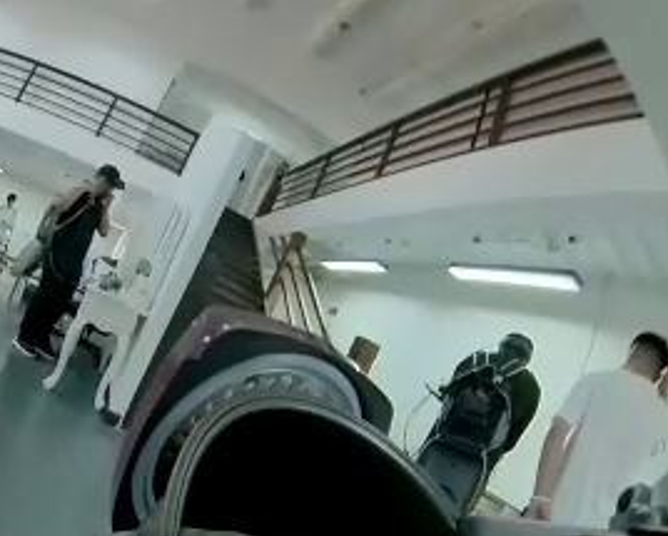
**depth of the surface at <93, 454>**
59.3 in

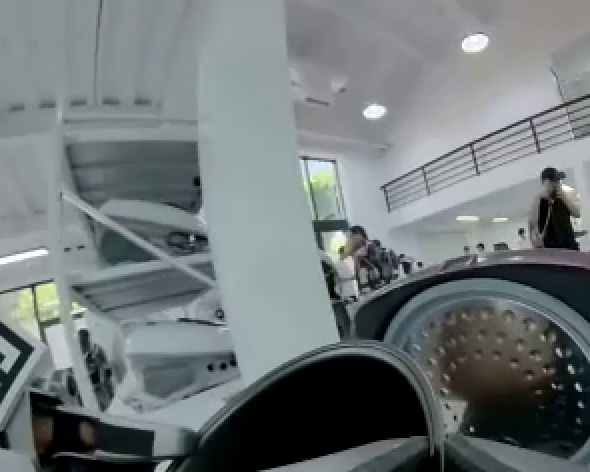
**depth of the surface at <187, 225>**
44.5 in

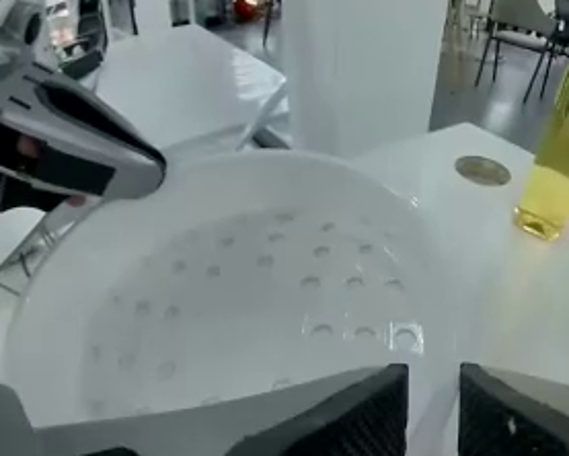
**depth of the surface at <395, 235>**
6.3 in

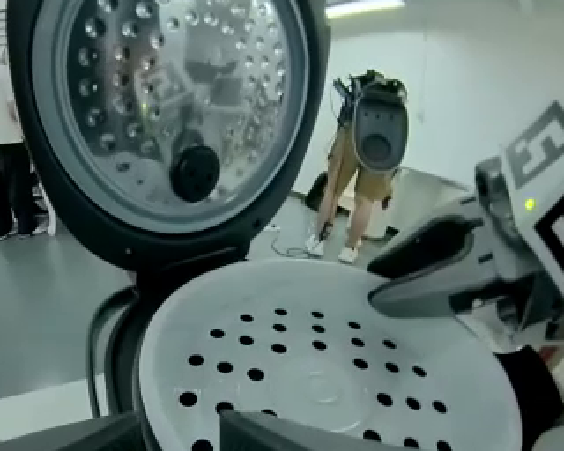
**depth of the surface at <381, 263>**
9.8 in

